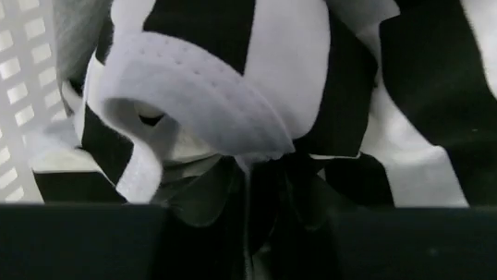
Depth estimate for the white perforated basket at pixel (15, 95), please. Approximately 21.5cm.
what sideways move puts the gripper in line with the white perforated basket at pixel (15, 95)? About 15.1cm to the left.
